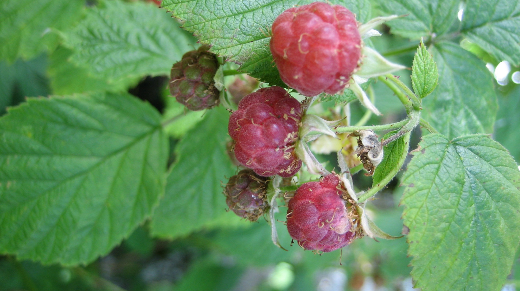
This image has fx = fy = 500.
Straight-line distance, point (420, 9) to the ripe red raspberry near (267, 132): 58 millimetres.
The green stem near (401, 133) has a depth from the camera of 87 millimetres.
Relative to the camera, the unripe green raspberry near (195, 80) sits at a depth of 94 millimetres.
The depth of the ripe red raspberry near (267, 132) is 80 millimetres.
The camera's distance to point (514, 228) comes out to 89 millimetres.
In camera coordinates, point (482, 120) has a depth of 112 millimetres.
Between point (440, 241) and point (420, 9), the greater distance from the camera belongs to point (420, 9).
In the real scene, point (514, 228) and the green stem near (401, 133) are separated by 27 millimetres, point to point.
